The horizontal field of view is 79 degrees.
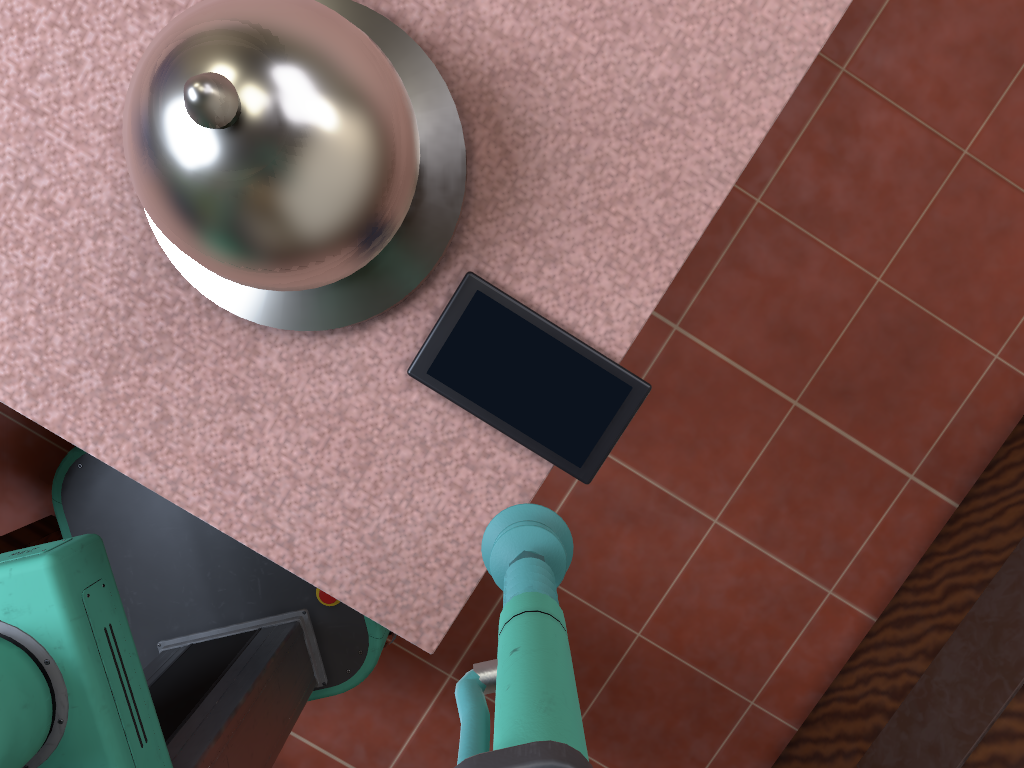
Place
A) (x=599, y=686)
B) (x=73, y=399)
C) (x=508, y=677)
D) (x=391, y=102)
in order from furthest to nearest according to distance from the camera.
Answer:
(x=599, y=686) > (x=73, y=399) > (x=391, y=102) > (x=508, y=677)

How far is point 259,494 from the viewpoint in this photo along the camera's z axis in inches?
20.92

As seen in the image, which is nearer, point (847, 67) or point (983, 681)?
point (983, 681)

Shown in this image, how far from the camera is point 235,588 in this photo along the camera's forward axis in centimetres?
108.1

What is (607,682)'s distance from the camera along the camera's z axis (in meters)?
1.374

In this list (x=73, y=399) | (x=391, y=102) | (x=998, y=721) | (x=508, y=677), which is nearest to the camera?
(x=508, y=677)

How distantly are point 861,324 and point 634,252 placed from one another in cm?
100.0

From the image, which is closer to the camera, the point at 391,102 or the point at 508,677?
the point at 508,677

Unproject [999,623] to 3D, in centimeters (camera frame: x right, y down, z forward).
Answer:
(85.9, 42.2, 110.1)

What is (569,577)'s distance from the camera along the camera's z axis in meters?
1.349

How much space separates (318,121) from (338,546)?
340mm

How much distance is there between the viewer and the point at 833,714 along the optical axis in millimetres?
1321

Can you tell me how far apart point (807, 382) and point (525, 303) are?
99.8cm

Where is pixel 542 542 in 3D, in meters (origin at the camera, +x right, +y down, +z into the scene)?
(0.010, 0.053, 0.208)

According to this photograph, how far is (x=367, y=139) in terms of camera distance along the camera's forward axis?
0.396 m

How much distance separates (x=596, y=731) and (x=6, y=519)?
4.454 feet

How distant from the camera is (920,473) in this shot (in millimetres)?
1325

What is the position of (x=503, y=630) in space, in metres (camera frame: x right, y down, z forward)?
(-0.002, 0.061, 0.156)

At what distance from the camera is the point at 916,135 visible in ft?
4.109

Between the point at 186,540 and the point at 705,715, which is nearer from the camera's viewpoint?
the point at 186,540

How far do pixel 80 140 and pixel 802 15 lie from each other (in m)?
0.582

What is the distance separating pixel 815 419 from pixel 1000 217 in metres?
0.546

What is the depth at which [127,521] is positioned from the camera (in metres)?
1.068
